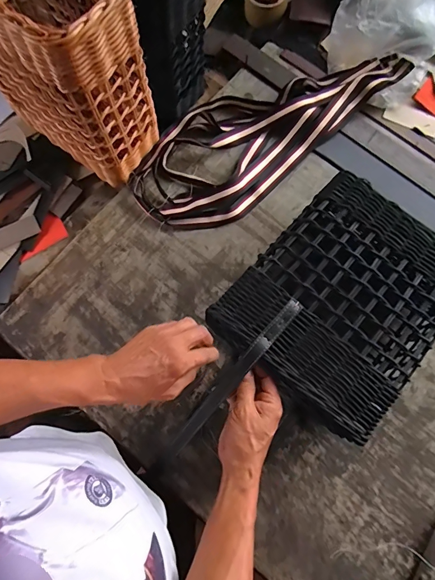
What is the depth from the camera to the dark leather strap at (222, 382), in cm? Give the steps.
Opposite edges: (298, 301), (149, 473)
Real size parallel to the image plane ≈ 29.9 cm
Size in pixels = √((298 − 149)² + (473 − 301)²) = 228 px
Focal length ≈ 380 px
Depth = focal length × real size / size in pixels = 380 × 29.9 / 228 = 49.8 cm
